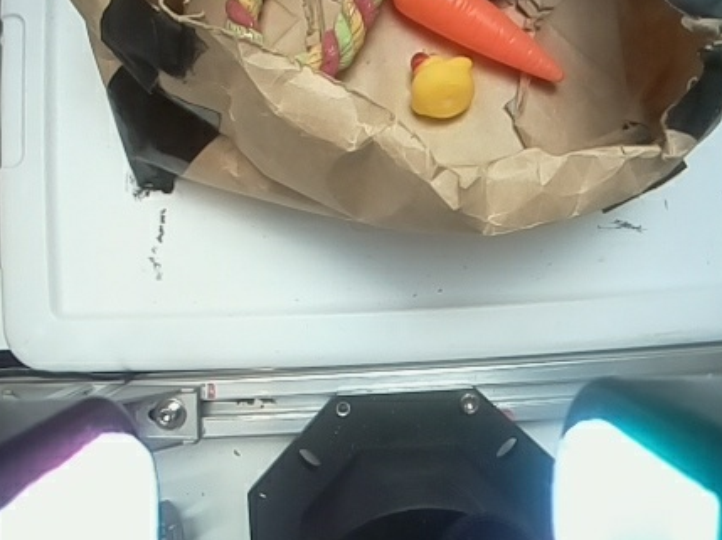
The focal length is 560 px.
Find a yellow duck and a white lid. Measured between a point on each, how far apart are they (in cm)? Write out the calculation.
Yellow duck: pixel (443, 86), depth ≈ 27.1 cm
White lid: pixel (382, 286), depth ≈ 28.1 cm
Gap in the image plane ≈ 10.3 cm
Depth gap = 28.1 - 27.1 = 1.0 cm
Total distance = √(gap in the image plane² + depth gap²) = √(10.3² + 1.0²) = 10.3 cm
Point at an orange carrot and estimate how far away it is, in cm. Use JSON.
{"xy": [475, 22], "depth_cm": 27.0}
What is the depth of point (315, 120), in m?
0.182
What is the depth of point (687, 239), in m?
0.275
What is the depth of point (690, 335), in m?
0.272
